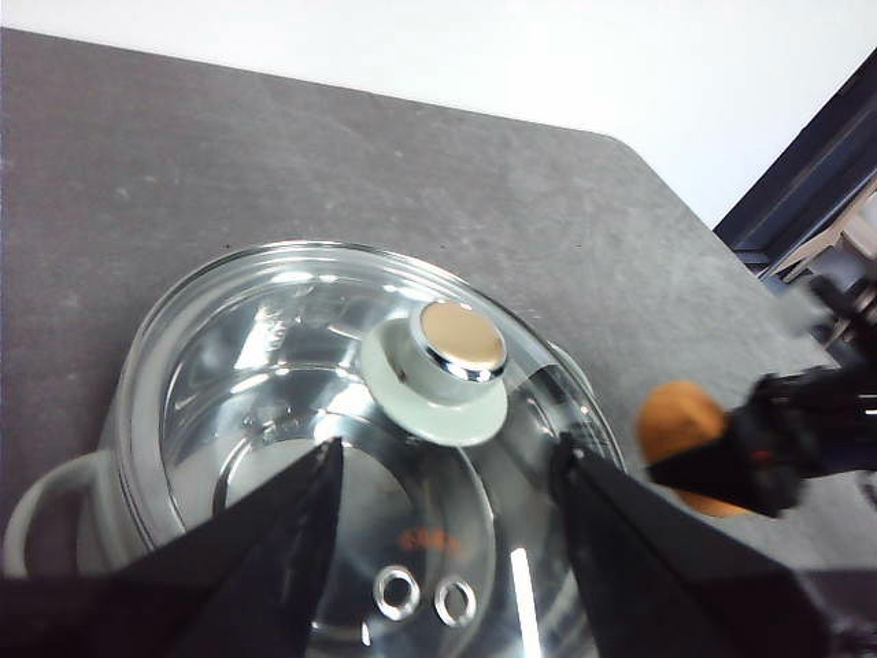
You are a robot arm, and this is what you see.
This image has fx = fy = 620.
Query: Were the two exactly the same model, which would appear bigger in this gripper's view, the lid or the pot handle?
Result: the pot handle
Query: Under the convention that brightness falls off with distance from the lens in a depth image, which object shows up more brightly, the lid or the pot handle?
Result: the pot handle
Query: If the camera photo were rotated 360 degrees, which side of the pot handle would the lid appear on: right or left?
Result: right
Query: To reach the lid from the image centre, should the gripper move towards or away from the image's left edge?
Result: towards
